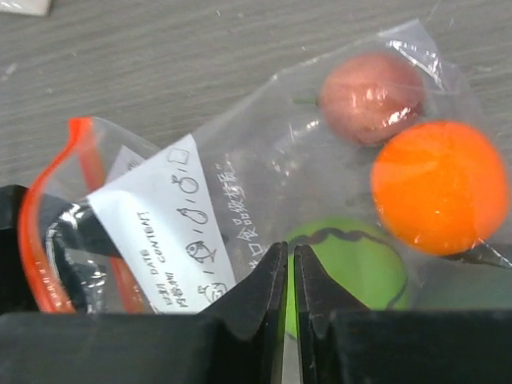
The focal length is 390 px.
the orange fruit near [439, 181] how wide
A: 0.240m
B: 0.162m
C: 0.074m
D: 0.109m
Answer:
C
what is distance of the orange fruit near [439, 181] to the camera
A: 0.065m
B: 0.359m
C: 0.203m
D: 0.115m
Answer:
C
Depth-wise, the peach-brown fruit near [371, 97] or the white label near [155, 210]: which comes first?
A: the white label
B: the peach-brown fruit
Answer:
A
